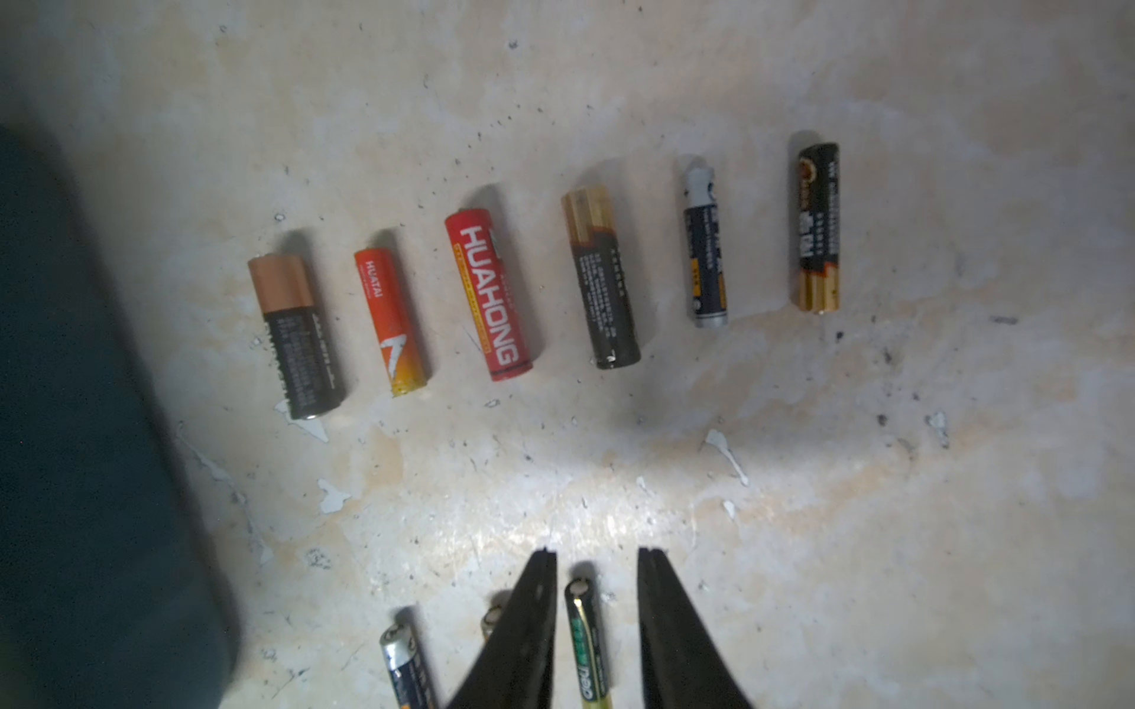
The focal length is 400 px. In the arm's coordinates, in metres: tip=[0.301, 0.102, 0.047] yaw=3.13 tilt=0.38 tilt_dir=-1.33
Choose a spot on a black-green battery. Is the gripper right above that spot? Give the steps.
Black-green battery: at (581, 589)
Going straight down, the gripper lands at: (604, 499)
Gap right in the image ~ -0.008 m
Gap up in the image ~ -0.028 m
Image right, in the arm's axes = (cos(yaw), sin(yaw)) = (cos(3.13), sin(3.13)) = (-1.000, 0.012)
Image up, in the arm's axes = (-sin(yaw), cos(yaw)) = (-0.012, -1.000)
Move = gap right * image right + gap up * image up = -0.008 * (-1.000, 0.012) + (-0.028) * (-0.012, -1.000) = (0.008, 0.028) m
Goal = tip + move = (0.301, 0.102) + (0.008, 0.028) = (0.309, 0.130) m
Length of the move = sqrt(0.008**2 + 0.028**2) = 0.029 m
Lined up (within 0.02 m)? 0.029 >= 0.02, so no
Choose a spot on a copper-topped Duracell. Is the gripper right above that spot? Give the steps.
Copper-topped Duracell: at (281, 284)
Going straight down, the gripper lands at: (604, 499)
Gap right in the image ~ -0.099 m
Gap up in the image ~ 0.065 m
Image right, in the arm's axes = (cos(yaw), sin(yaw)) = (cos(3.13), sin(3.13)) = (-1.000, 0.012)
Image up, in the arm's axes = (-sin(yaw), cos(yaw)) = (-0.012, -1.000)
Move = gap right * image right + gap up * image up = -0.099 * (-1.000, 0.012) + 0.065 * (-0.012, -1.000) = (0.098, -0.066) m
Goal = tip + move = (0.301, 0.102) + (0.098, -0.066) = (0.399, 0.036) m
Length of the move = sqrt(0.098**2 + (-0.066)**2) = 0.118 m
Lined up (within 0.02 m)? 0.118 >= 0.02, so no
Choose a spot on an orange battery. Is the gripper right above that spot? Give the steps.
Orange battery: at (376, 259)
Going straight down, the gripper lands at: (604, 499)
Gap right in the image ~ -0.070 m
Gap up in the image ~ 0.072 m
Image right, in the arm's axes = (cos(yaw), sin(yaw)) = (cos(3.13), sin(3.13)) = (-1.000, 0.012)
Image up, in the arm's axes = (-sin(yaw), cos(yaw)) = (-0.012, -1.000)
Move = gap right * image right + gap up * image up = -0.070 * (-1.000, 0.012) + 0.072 * (-0.012, -1.000) = (0.069, -0.073) m
Goal = tip + move = (0.301, 0.102) + (0.069, -0.073) = (0.370, 0.029) m
Length of the move = sqrt(0.069**2 + (-0.073)**2) = 0.100 m
Lined up (within 0.02 m)? 0.100 >= 0.02, so no
